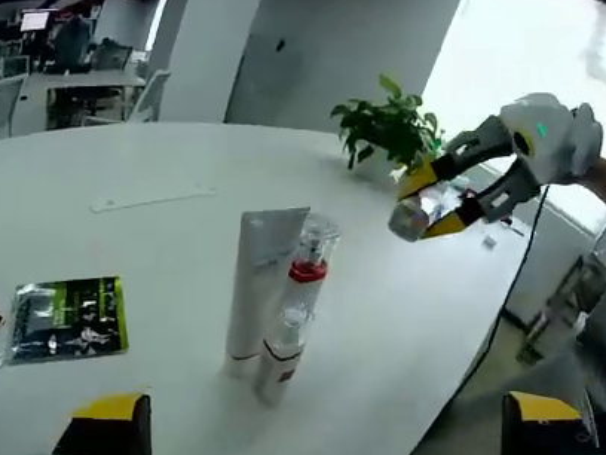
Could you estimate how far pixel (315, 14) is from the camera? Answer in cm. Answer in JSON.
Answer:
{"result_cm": 291.6}
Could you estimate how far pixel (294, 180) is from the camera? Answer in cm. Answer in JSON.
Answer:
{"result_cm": 85.5}
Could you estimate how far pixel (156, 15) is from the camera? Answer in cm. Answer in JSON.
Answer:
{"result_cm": 420.4}
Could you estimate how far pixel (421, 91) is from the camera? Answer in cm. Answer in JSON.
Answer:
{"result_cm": 238.3}
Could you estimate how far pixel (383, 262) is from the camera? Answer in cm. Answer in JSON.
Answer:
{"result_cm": 60.2}
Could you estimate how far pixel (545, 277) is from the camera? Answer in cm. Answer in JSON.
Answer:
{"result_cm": 184.0}
